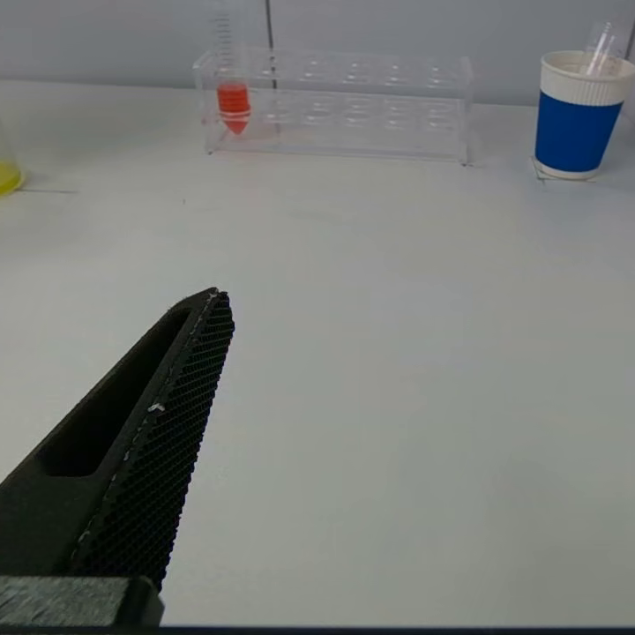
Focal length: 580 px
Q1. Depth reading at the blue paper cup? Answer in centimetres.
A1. roughly 45.4 centimetres

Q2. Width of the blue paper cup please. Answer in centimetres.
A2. roughly 6.3 centimetres

